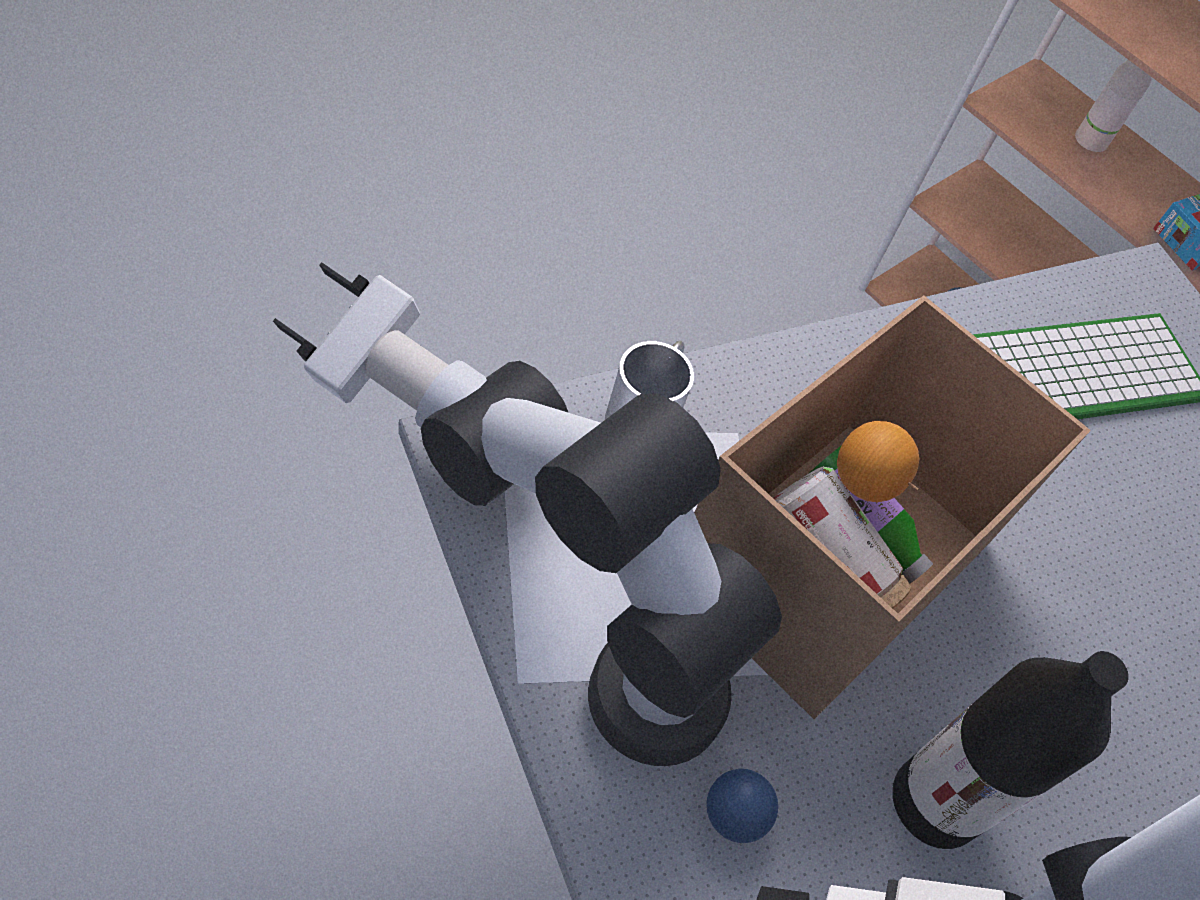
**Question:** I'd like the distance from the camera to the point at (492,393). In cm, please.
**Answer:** 112.4

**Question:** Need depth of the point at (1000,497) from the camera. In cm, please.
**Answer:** 122.6

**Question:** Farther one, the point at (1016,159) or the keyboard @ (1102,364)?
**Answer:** point at (1016,159)

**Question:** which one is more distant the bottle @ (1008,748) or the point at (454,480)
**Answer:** point at (454,480)

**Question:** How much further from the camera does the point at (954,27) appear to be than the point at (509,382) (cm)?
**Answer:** 195.3

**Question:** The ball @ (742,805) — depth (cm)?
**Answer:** 102.1

